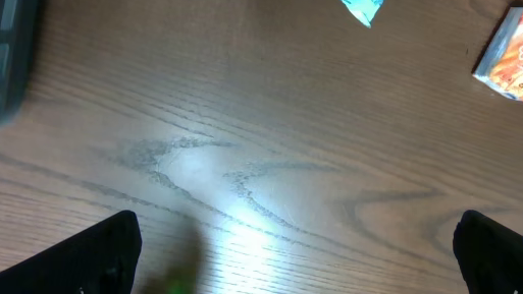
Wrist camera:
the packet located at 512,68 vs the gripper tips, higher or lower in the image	higher
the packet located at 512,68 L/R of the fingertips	right
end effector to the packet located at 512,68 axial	8.7 inches
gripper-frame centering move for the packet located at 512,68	7.9 inches to the right; 1.0 inches down
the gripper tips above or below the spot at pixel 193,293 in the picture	above
